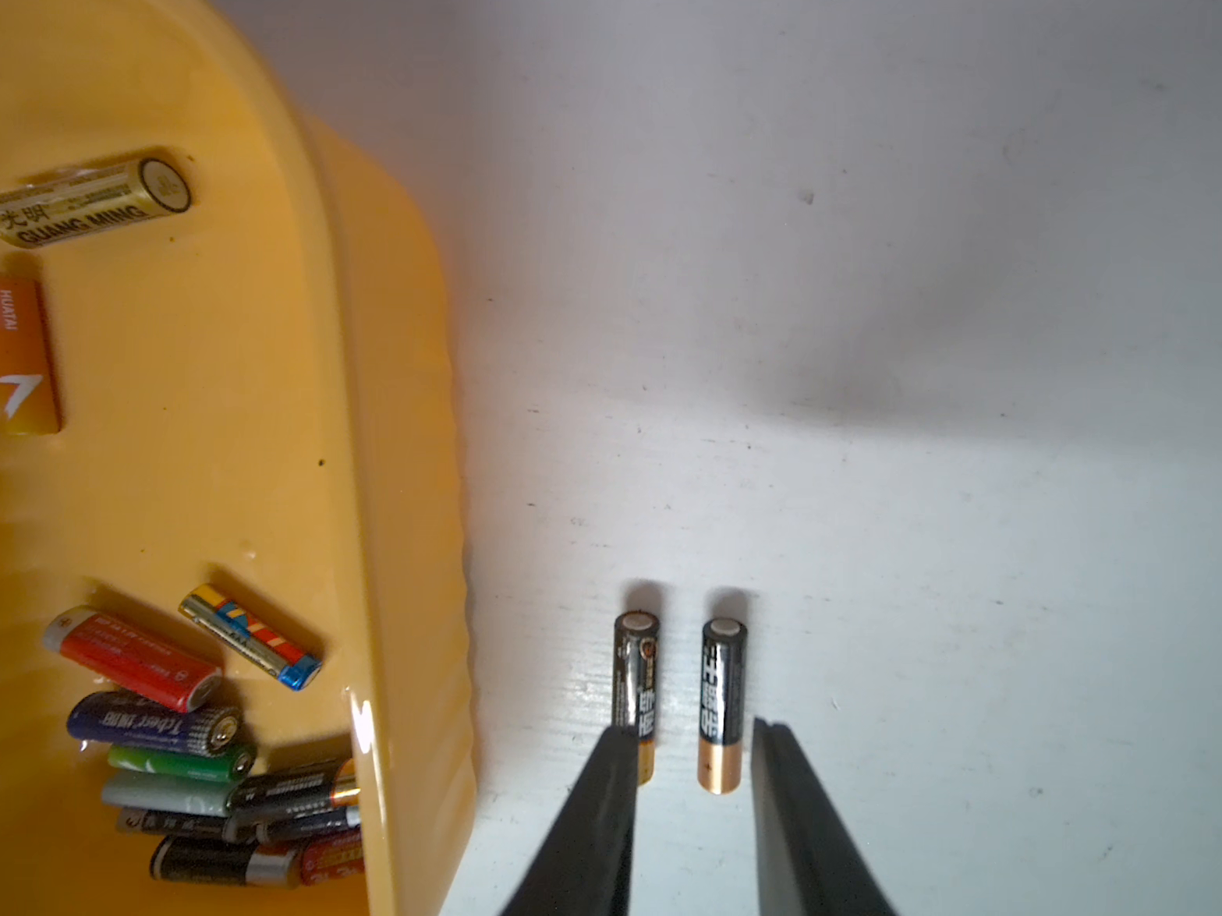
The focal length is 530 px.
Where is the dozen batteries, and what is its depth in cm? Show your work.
Position in the image: (207, 759)
Edges: (110, 764), (253, 764)
Size in pixels = 253 - 110 = 143 px
Actual size ~ 4.4 cm
Depth = focal length * actual size / size in pixels = 530 * 4.4 / 143 = 16.3 cm
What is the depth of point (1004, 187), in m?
0.140
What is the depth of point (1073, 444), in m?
0.150
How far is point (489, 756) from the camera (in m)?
0.176
